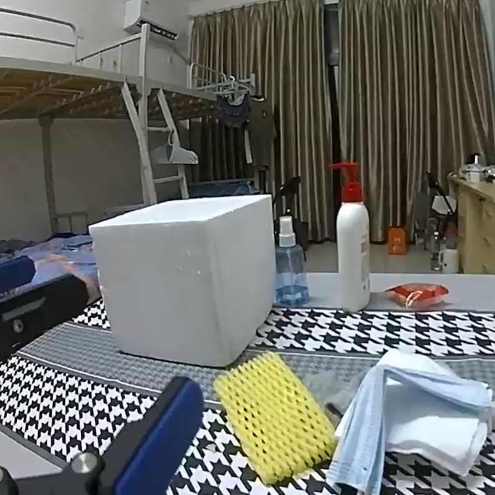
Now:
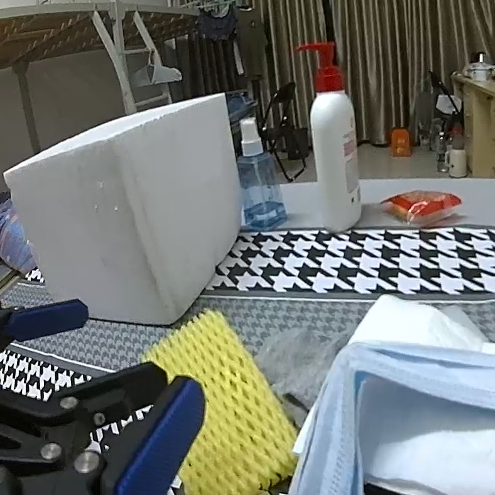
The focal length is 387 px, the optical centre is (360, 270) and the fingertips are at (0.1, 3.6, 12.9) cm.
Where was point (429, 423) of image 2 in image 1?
[426, 411]
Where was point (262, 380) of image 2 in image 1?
[309, 395]
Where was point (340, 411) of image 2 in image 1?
[372, 398]
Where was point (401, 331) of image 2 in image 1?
[405, 369]
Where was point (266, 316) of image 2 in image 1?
[301, 365]
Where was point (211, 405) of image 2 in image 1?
[272, 410]
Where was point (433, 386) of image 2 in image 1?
[428, 387]
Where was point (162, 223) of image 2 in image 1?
[229, 290]
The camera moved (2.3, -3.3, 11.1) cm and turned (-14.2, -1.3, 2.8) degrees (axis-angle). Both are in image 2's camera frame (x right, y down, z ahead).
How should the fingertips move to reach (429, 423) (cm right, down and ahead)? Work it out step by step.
Match in image 1: (426, 411)
Lens distortion: large, but it has little effect on this depth
Corrected for the turn = (426, 411) rotated by (14.2, 1.3, -2.8) degrees = (435, 306)
Parallax in y = 306 − 423 = -117 px
Pixels from centre = 306 − 270 = 36 px
Depth = (focal length × move down − pixels from centre × move ahead) / parallax = (387 × (-3.3) − 36 × 11.1) / (-117) = (-1277.1 − 399.6) / (-117) = -1676.7 / (-117) = 14.3 cm
Right of the camera ≈ 2.7 cm
Down from the camera ≈ 6.1 cm
From the fingertips = (right, down, depth) − fingertips = (2.7, 6.1, 14.3) − (0.1, 3.6, 12.9) = (2.6, 2.5, 1.4) cm
Is that point where the fingertips would close? no
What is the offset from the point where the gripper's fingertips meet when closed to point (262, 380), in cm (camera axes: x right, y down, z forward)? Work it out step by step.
Match in image 1: (309, 395)
Lens distortion: small
Corrected for the turn = (309, 395) rotated by (14.2, 1.3, -2.8) degrees = (324, 297)
Parallax in y = 297 − 380 = -83 px
Pixels from centre = 297 − 270 = 27 px
Depth = (focal length × move down − pixels from centre × move ahead) / parallax = (387 × (-3.3) − 27 × 11.1) / (-83) = (-1277.1 − 299.7) / (-83) = -1576.8 / (-83) = 19.0 cm
Right of the camera ≈ -5.1 cm
Down from the camera ≈ 5.7 cm
From the fingertips = (right, down, depth) − fingertips = (-5.1, 5.7, 19.0) − (0.1, 3.6, 12.9) = (-5.2, 2.1, 6.1) cm
Is that point where the fingertips would close? no
